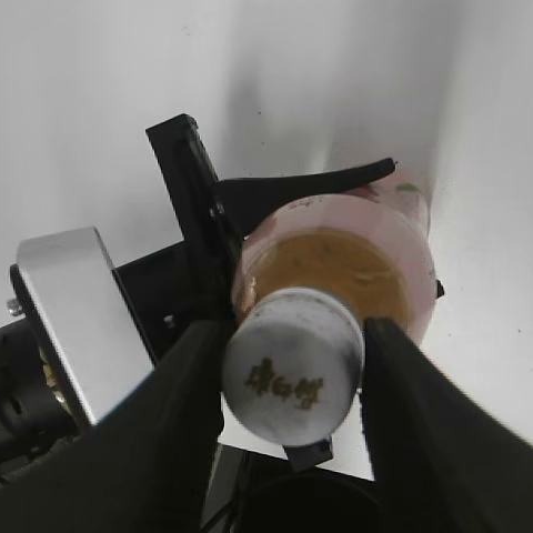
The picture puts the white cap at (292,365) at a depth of 106 mm.
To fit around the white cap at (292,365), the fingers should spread 27 mm.
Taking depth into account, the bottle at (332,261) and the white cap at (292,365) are 46 mm apart.
